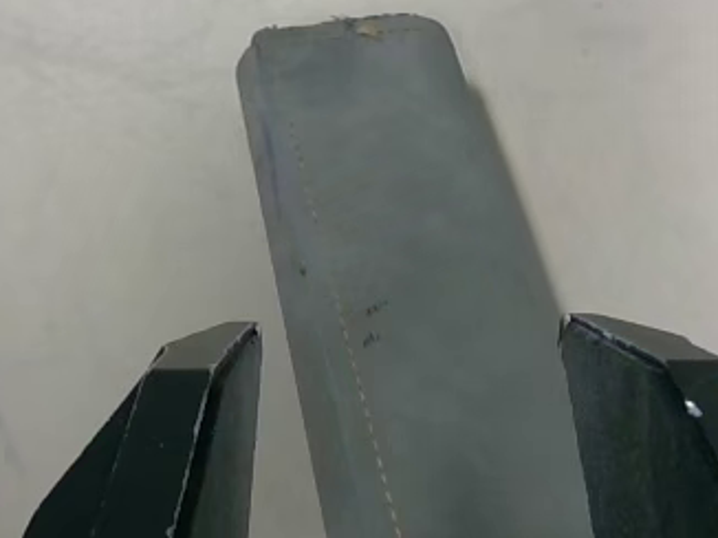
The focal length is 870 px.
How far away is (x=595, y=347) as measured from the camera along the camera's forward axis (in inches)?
3.00

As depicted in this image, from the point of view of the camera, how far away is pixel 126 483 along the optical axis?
60 millimetres

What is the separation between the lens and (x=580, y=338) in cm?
7.9

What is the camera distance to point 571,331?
8.4 cm

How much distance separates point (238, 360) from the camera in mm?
75

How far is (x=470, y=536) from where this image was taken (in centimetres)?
6.5

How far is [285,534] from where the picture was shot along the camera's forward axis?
7.1cm
